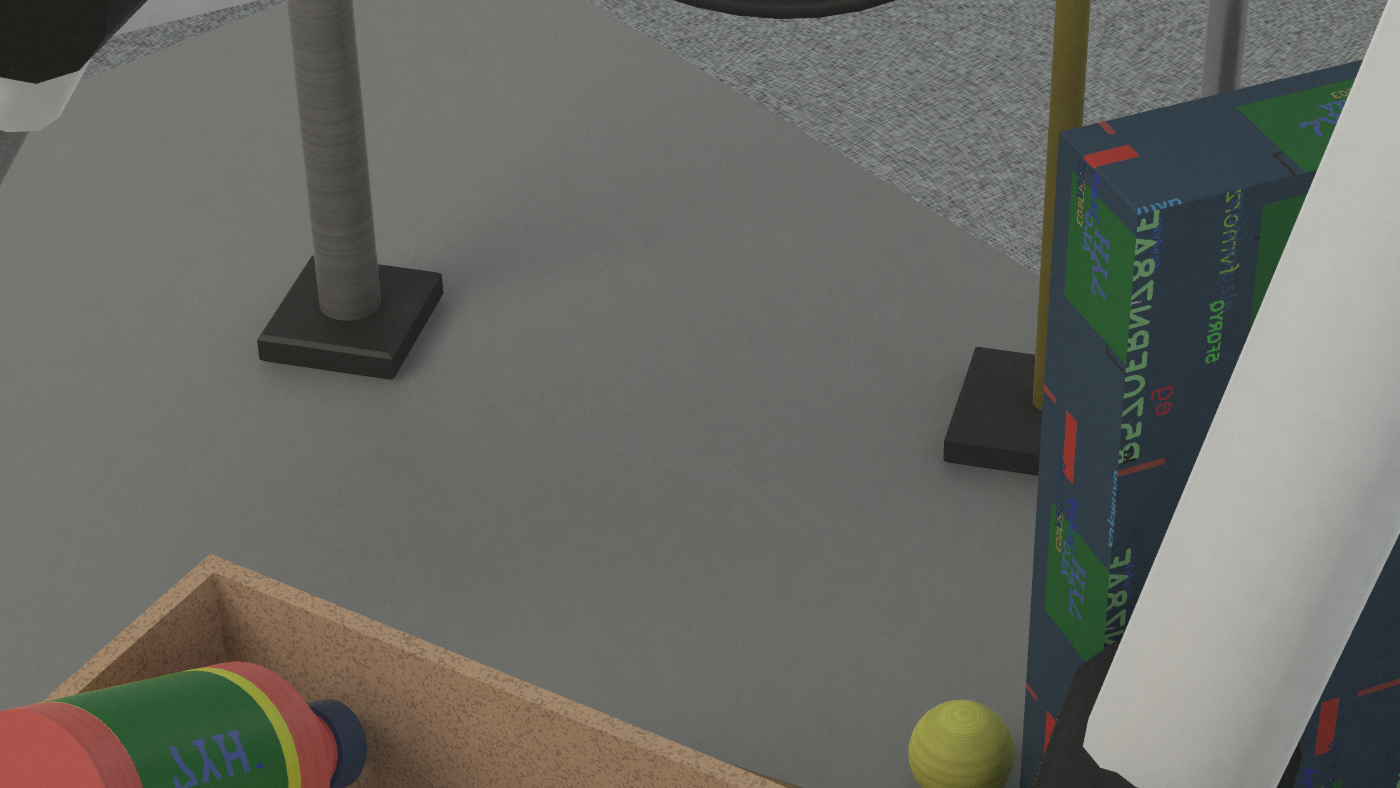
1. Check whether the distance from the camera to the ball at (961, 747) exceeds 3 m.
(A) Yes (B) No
(B) No
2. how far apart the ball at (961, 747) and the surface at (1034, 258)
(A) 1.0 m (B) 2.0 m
(B) 2.0 m
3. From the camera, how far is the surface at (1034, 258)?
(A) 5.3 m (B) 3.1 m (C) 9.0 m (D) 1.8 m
(B) 3.1 m
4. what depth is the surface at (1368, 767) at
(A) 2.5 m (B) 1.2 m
(B) 1.2 m
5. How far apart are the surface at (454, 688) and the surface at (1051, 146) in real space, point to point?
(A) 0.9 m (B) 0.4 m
(B) 0.4 m
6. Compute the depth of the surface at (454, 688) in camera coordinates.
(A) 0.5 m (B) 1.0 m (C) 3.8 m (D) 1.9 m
(B) 1.0 m
